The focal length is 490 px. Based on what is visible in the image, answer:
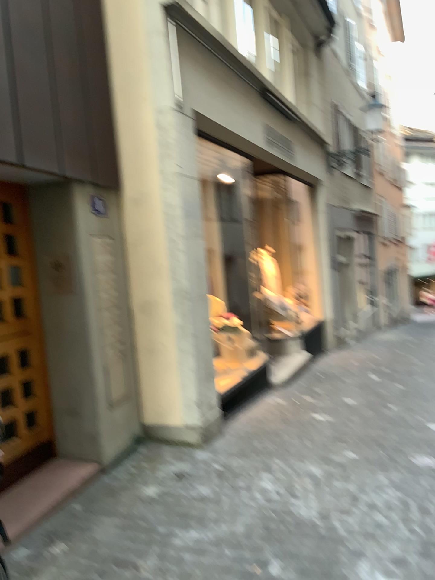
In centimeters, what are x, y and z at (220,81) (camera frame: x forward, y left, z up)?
(475, -1, 202)

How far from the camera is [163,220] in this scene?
4.04m

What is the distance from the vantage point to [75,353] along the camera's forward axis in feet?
12.1

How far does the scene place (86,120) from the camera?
12.0 ft

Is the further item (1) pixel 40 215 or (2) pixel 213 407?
(2) pixel 213 407

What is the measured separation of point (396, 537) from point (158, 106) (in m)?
3.47

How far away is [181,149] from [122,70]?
839 millimetres

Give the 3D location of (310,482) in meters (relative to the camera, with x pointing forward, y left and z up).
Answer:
(3.41, -0.65, -1.36)

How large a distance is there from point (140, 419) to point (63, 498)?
1.15 metres

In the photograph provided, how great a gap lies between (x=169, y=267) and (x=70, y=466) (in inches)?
67.8

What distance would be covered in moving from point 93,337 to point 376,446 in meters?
2.48

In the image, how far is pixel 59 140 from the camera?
328cm

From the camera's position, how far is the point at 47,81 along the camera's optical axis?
3.19 meters

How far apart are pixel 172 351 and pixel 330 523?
1864 mm

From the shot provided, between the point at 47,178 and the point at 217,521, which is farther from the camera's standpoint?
the point at 47,178

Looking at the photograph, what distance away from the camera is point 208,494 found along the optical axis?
10.7 feet

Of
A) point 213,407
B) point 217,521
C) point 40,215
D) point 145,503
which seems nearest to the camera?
point 217,521

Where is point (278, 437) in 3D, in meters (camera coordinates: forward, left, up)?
(4.34, -0.54, -1.33)

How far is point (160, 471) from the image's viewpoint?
368 centimetres

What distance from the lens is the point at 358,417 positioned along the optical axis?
479 cm

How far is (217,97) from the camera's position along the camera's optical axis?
15.5ft

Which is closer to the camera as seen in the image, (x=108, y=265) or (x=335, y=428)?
(x=108, y=265)

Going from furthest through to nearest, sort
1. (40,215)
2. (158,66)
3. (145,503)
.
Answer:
1. (158,66)
2. (40,215)
3. (145,503)
